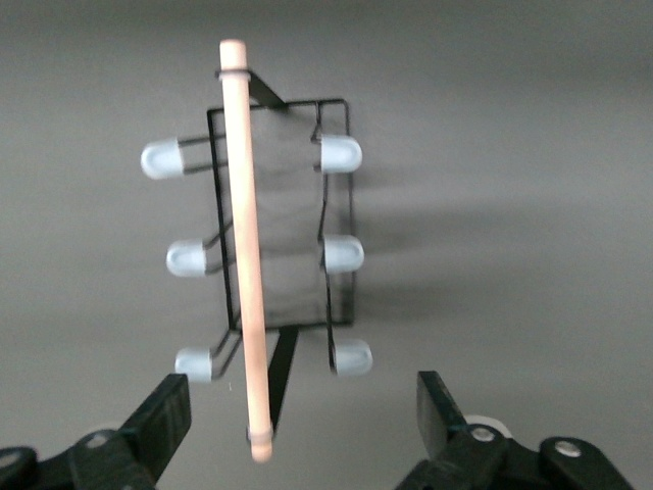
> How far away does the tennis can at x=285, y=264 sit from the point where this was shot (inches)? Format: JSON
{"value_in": null}
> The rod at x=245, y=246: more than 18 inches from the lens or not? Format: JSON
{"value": false}
